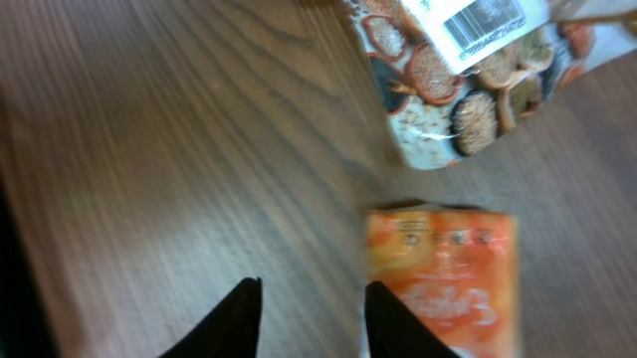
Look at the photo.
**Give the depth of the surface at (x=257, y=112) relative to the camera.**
Around 164 millimetres.

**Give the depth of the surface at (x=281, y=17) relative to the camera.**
Around 163 millimetres.

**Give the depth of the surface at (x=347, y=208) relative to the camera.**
Around 151 millimetres.

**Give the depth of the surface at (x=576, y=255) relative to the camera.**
Around 129 millimetres.

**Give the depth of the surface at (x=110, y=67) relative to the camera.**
Around 186 millimetres.

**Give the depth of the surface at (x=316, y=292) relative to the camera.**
Around 153 millimetres.

